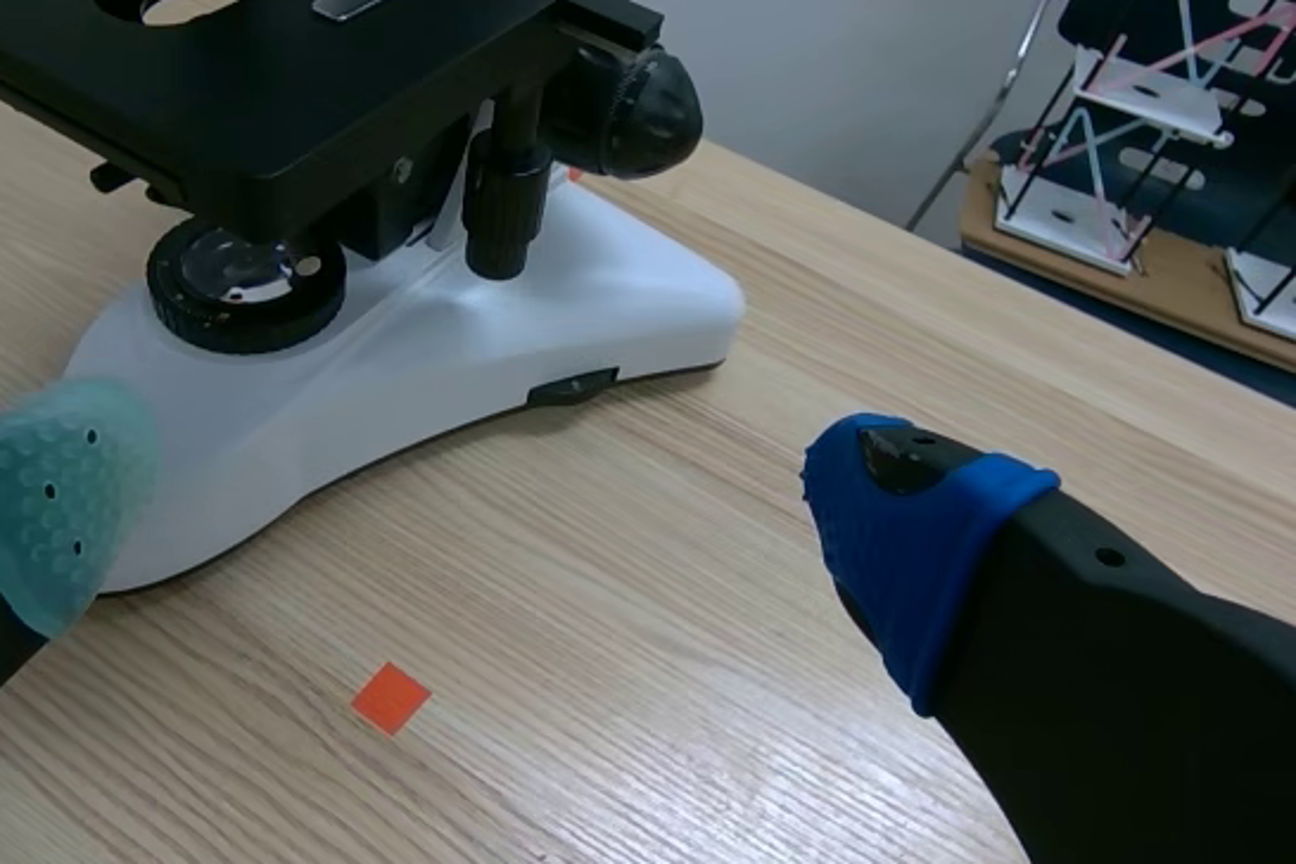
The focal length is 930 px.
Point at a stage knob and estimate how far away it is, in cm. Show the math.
Location: (509, 205)
Edge pixels: (465, 175), (546, 185)
Apparent span = √((546 − 465)² + (185 − 175)²) = 82 px
True span ≈ 2.7 cm
Depth = focal length × true span ÷ apparent span = 930 × 2.7 ÷ 82 = 30.6 cm
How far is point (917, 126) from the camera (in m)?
1.34
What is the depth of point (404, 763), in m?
0.30
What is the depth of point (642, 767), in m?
0.31
